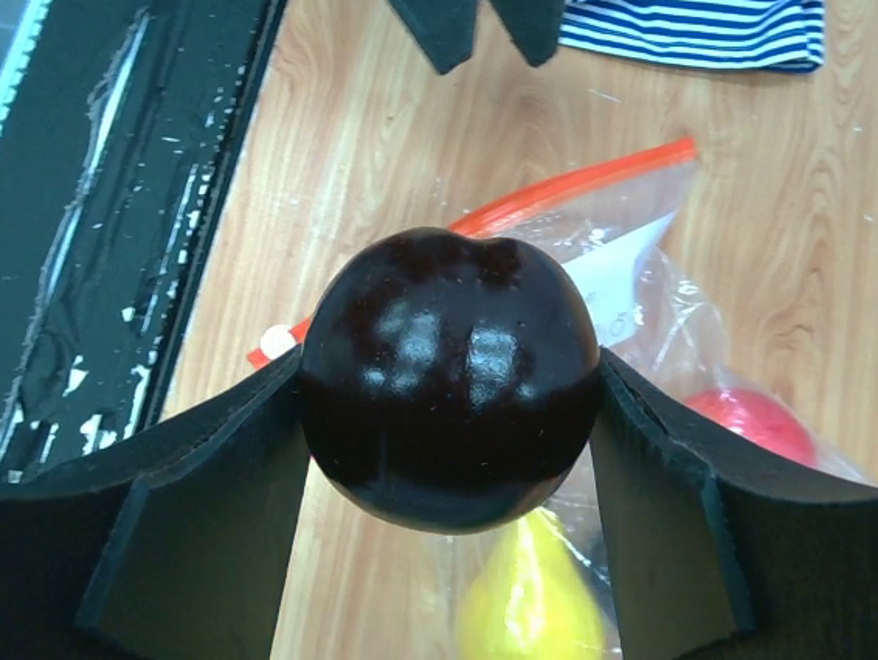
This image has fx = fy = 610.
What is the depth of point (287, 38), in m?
0.376
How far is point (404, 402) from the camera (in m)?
0.103
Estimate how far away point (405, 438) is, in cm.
10.3
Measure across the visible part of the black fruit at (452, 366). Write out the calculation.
Actual size ≈ 5.5 cm
Edge pixels: (429, 530), (471, 240)
Apparent size = sqrt((471 - 429)^2 + (530 - 240)^2) = 293 px
